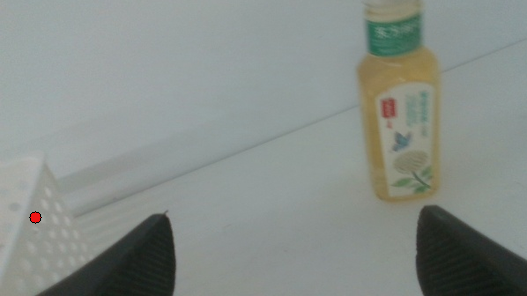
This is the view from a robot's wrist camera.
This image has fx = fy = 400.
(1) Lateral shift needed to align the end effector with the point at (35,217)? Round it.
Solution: left by 17 centimetres
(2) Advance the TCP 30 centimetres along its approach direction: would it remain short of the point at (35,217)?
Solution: no
